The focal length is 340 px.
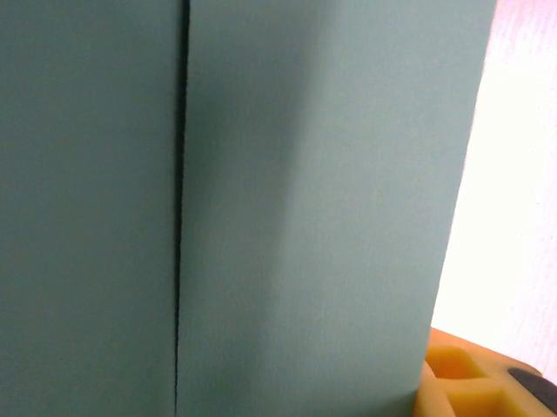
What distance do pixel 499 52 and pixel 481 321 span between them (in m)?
0.120

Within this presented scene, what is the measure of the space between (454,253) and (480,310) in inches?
1.27

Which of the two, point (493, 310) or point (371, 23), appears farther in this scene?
point (493, 310)

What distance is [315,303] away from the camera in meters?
0.050

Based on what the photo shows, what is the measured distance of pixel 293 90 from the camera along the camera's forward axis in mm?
44

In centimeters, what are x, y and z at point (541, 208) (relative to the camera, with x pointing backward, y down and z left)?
(-14.8, 0.0, -11.7)

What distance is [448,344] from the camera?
7.1cm

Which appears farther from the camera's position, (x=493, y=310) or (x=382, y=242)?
(x=493, y=310)

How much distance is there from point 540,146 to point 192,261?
161mm

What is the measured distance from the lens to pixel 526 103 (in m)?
0.141

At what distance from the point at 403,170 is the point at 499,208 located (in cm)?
13.1

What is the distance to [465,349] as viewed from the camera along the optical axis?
0.068 metres

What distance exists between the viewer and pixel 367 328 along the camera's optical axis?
52 millimetres

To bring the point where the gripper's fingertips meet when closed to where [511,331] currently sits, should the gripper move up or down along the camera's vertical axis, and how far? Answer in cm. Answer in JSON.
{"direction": "down", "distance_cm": 2.4}

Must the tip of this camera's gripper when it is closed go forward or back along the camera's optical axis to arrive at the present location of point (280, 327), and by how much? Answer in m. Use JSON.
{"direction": "back", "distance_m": 0.042}

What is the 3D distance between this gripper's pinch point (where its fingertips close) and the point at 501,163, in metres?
0.122

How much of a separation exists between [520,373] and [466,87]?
0.052 meters

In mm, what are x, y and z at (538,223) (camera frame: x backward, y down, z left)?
(-150, 7, -116)

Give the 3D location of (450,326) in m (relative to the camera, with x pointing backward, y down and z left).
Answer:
(-0.161, 0.056, -0.083)

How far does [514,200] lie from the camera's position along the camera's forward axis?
0.148m

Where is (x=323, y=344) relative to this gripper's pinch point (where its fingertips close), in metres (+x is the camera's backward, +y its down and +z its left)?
(0.041, -0.014, -0.005)

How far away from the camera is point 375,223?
4.8cm

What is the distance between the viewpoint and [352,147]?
0.045 metres

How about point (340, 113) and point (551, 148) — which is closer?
point (340, 113)

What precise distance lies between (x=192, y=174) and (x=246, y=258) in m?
0.014
